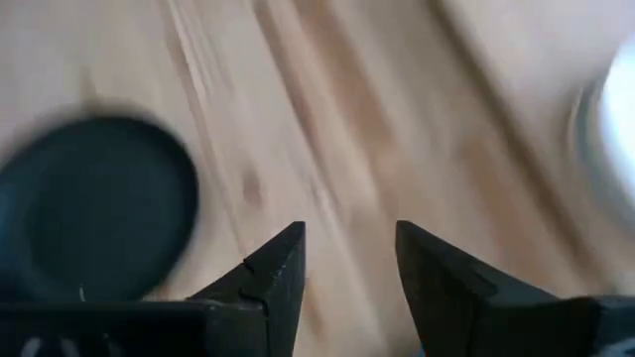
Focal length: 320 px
1. Looking at this photo, would you say point (287, 50) is nearer to the camera than point (218, 269)? Write 1 for yes and 0 for no.
0
2. Tell me whether point (467, 23) is closer to the camera than point (614, 158). Write 1 for yes and 0 for no.
0
3. Let me know the depth of point (152, 149).
about 320 mm
